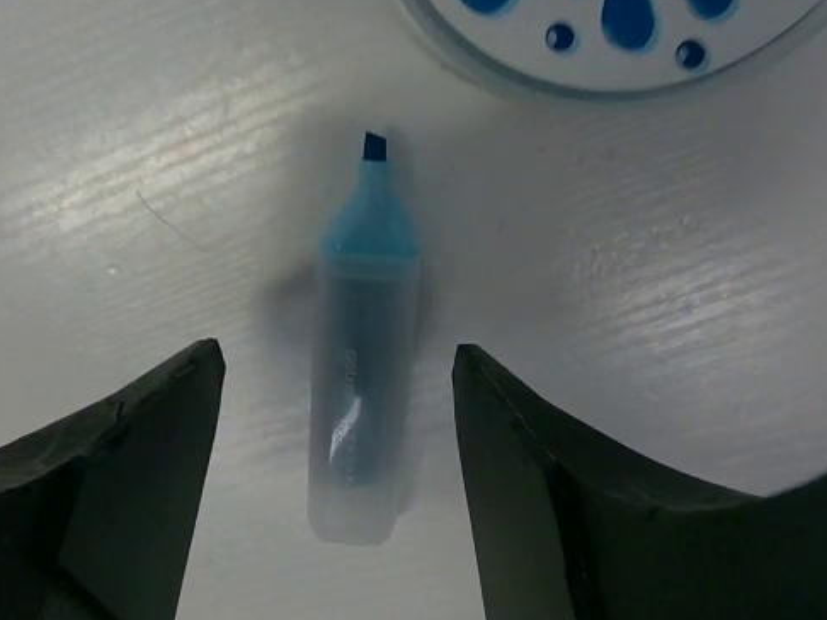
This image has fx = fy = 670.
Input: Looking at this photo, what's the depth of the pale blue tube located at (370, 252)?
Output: 0.150 m.
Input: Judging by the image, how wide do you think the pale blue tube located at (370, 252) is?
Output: 0.023 m.
